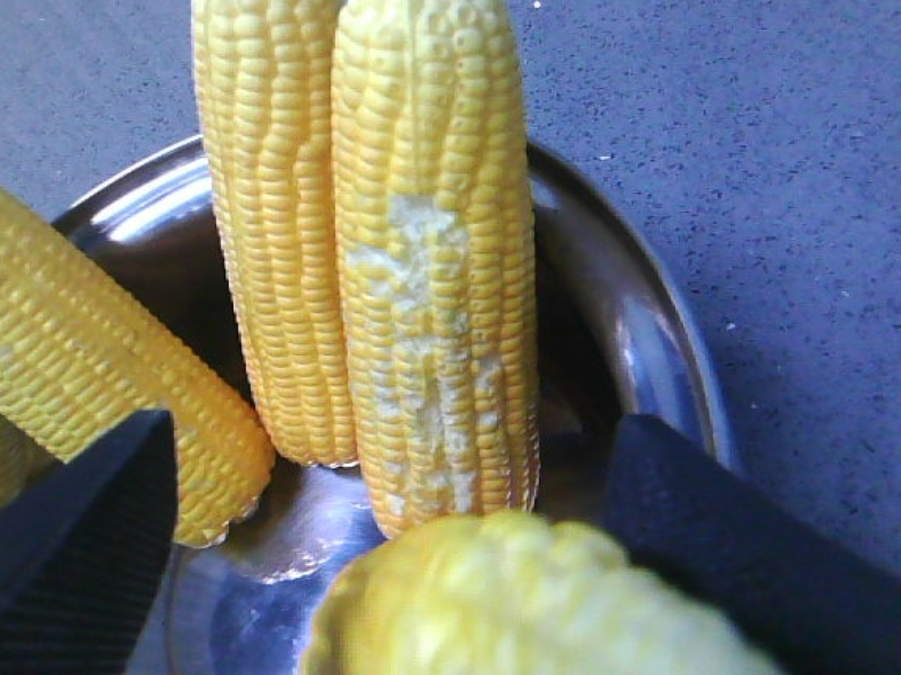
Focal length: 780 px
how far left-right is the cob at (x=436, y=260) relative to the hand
0.9 centimeters right
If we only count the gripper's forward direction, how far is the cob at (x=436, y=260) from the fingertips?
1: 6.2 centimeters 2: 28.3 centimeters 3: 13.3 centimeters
1
